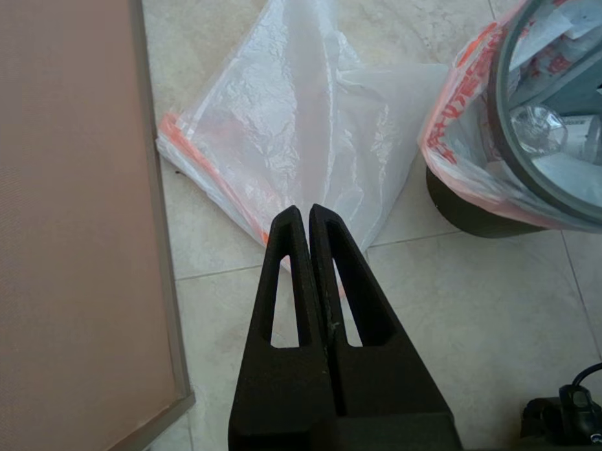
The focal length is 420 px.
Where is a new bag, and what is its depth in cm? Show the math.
Position in the image: (296, 130)
Edge pixels: (218, 76), (404, 184)
Apparent span = √((404 - 218)² + (184 - 76)²) = 215 px
Actual span ≈ 34.1 cm
Distance from the camera = focal length × actual span / apparent span = 420 × 34.1 / 215 = 66.6 cm
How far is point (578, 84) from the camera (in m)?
0.491
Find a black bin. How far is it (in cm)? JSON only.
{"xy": [465, 217], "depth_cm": 60.5}
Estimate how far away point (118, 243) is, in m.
0.486
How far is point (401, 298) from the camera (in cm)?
63.8
